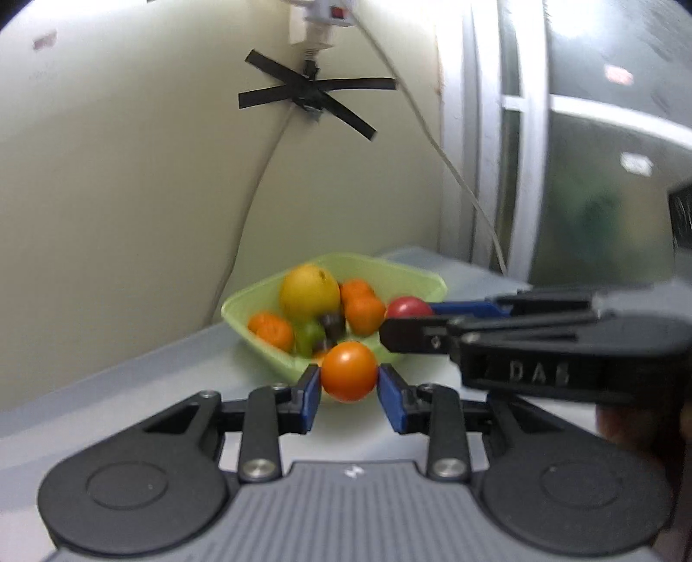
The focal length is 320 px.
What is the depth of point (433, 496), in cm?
5.1
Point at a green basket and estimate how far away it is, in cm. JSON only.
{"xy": [390, 279], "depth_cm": 35.0}
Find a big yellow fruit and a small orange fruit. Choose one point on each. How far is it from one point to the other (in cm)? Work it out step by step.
Big yellow fruit: pixel (308, 293), depth: about 31.4 cm
Small orange fruit: pixel (277, 332), depth: about 28.9 cm
Offset across the image: about 4.4 cm
Depth offset = 31.4 - 28.9 = 2.5 cm
Straight-line distance = sqrt(offset across the image^2 + depth offset^2) = sqrt(4.4^2 + 2.5^2) = 5.1 cm
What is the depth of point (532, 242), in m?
0.432
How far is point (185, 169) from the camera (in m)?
0.292
